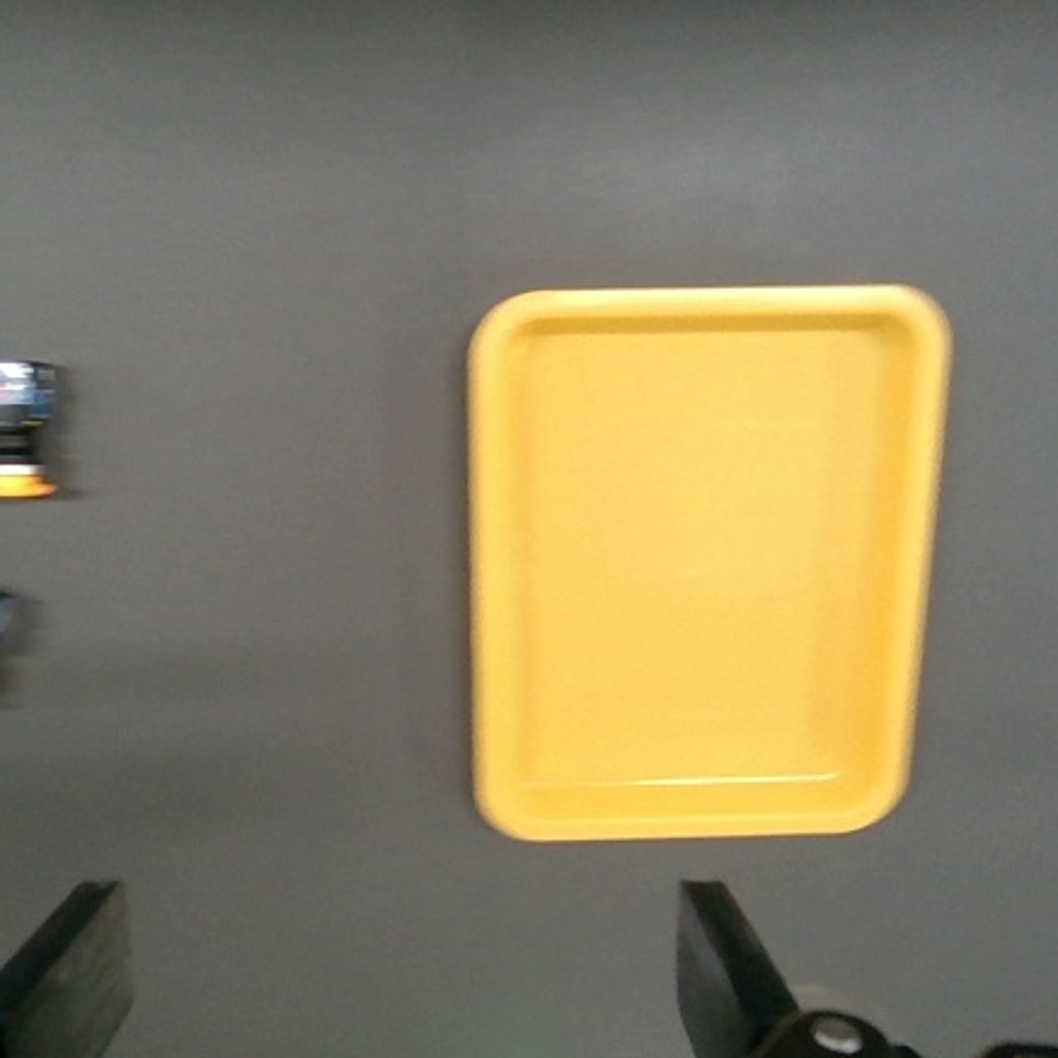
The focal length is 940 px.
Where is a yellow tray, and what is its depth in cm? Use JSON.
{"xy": [502, 558], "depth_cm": 55.5}
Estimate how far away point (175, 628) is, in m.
0.590
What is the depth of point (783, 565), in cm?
57.8
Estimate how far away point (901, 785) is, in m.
0.615
